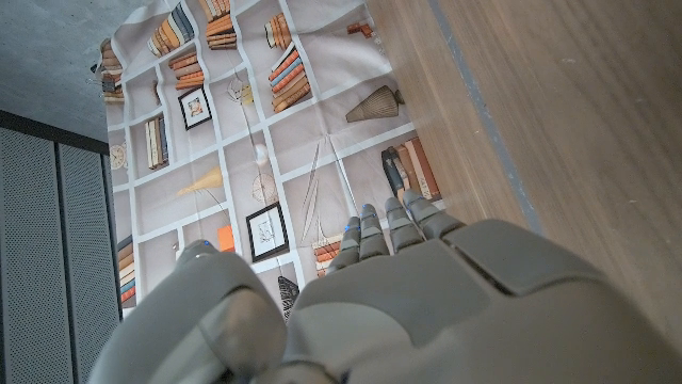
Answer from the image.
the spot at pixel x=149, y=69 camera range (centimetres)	78
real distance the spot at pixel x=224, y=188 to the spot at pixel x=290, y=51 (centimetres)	37
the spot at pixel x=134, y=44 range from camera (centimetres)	78
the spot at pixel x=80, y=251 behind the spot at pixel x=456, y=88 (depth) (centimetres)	86
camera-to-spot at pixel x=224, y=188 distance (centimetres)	61
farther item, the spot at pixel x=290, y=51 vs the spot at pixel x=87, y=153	spot at pixel x=87, y=153
